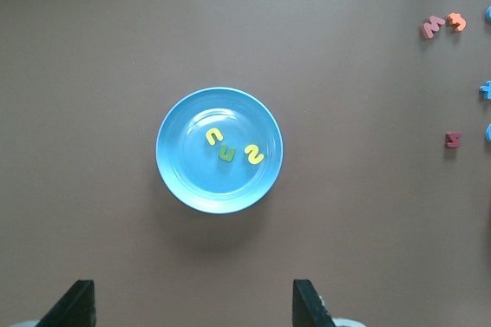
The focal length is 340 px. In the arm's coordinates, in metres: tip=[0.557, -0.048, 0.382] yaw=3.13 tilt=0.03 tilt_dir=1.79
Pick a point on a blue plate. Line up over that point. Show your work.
Blue plate: pixel (219, 169)
Going straight down, the gripper lands at: (208, 170)
Gap right in the image: about 0.019 m
Gap up in the image: about 0.001 m
Image right, in the arm's axes = (cos(yaw), sin(yaw)) = (cos(3.13), sin(3.13)) = (-1.000, 0.012)
Image up, in the arm's axes = (-sin(yaw), cos(yaw)) = (-0.012, -1.000)
Move = gap right * image right + gap up * image up = 0.019 * (-1.000, 0.012) + 0.001 * (-0.012, -1.000) = (-0.019, -0.001) m
New position = tip + move = (0.557, -0.048) + (-0.019, -0.001) = (0.538, -0.049) m
Length of the move = sqrt((-0.019)^2 + (-0.001)^2) = 0.019 m
Lined up before moving (within 0.02 m)? 0.019 < 0.02, so yes
